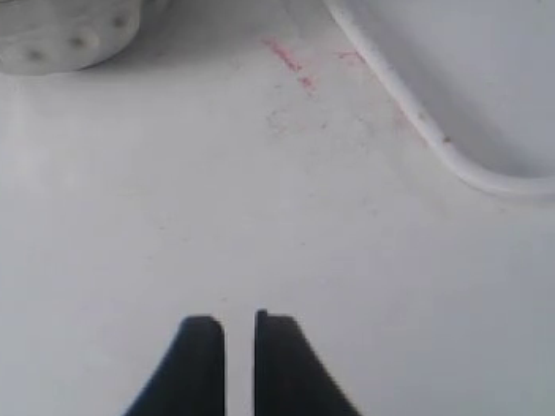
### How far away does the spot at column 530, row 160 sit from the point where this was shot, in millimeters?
371 millimeters

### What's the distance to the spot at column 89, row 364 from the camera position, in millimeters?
322 millimeters

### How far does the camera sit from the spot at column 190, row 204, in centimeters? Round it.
38 centimeters

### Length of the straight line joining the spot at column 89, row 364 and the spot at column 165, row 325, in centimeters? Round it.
3 centimeters

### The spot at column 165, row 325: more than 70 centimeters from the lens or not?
nope

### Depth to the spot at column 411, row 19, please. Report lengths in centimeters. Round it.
44 centimeters

